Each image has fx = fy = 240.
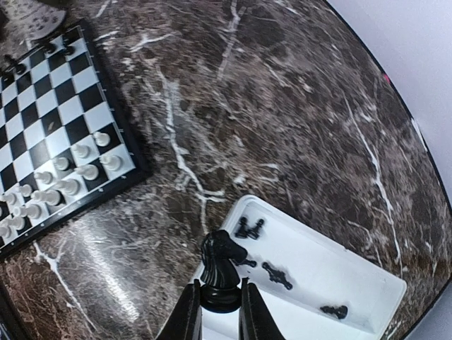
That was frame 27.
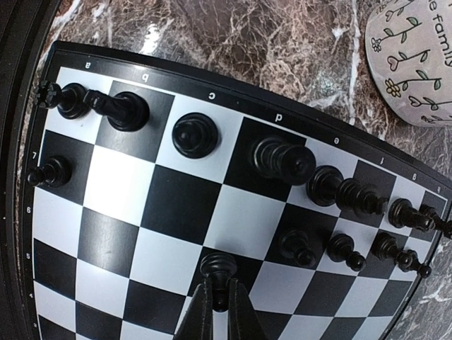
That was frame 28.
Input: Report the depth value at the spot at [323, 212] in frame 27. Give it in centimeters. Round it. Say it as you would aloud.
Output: twenty-nine centimetres
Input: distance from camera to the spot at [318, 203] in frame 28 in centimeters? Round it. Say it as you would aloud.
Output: eleven centimetres
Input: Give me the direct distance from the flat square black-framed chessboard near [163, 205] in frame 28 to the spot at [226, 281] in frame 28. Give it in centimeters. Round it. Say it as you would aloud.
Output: four centimetres
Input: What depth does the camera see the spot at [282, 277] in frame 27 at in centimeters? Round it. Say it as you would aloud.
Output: twenty-six centimetres
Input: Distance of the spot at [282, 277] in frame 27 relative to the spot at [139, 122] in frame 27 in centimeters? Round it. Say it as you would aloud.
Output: twenty-five centimetres
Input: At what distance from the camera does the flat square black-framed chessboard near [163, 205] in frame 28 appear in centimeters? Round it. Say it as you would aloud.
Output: eleven centimetres
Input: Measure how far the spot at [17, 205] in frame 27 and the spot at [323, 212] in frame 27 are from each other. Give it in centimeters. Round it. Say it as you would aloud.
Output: forty centimetres
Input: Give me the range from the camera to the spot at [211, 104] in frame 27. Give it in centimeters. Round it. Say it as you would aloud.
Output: thirty centimetres
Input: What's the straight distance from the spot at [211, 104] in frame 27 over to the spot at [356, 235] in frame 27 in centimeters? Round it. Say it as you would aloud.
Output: twenty-six centimetres
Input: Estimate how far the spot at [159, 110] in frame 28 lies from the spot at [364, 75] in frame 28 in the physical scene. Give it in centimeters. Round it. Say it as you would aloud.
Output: twelve centimetres
